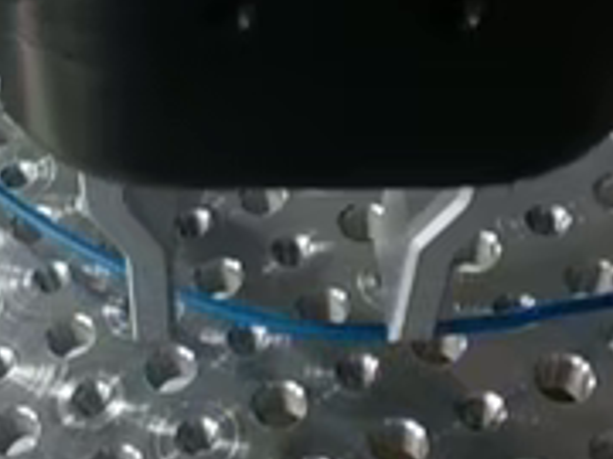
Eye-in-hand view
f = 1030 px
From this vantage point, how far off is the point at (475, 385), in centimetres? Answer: Its depth is about 16.8 centimetres.
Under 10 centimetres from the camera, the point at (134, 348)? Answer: no
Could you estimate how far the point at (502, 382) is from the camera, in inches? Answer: Approximately 6.6 inches.
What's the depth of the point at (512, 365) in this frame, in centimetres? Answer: It's 17.0 centimetres away.
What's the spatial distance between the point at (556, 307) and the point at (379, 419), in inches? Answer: Roughly 1.4 inches in a straight line.
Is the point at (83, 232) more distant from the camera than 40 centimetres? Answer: no
